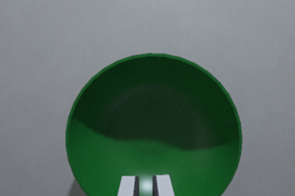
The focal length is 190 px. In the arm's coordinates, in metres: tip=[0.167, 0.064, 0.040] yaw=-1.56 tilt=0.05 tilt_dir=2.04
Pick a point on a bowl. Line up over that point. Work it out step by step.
Bowl: pixel (154, 133)
Going straight down, the gripper lands at: (149, 125)
Error right in the image ≈ 0.006 m
Error up in the image ≈ -0.011 m
Image right, in the arm's axes = (cos(yaw), sin(yaw)) = (cos(-1.56), sin(-1.56)) = (0.011, -1.000)
Image up, in the arm's axes = (-sin(yaw), cos(yaw)) = (1.000, 0.011)
Move = error right × image right + error up × image up = 0.006 × (0.011, -1.000) + (-0.011) × (1.000, 0.011) = (-0.011, -0.006) m
Goal = tip + move = (0.167, 0.064) + (-0.011, -0.006) = (0.156, 0.058) m
Length of the move = √((-0.011)² + (-0.006)²) = 0.013 m
Already lined up (within 0.02 m)? 0.013 < 0.02, so yes
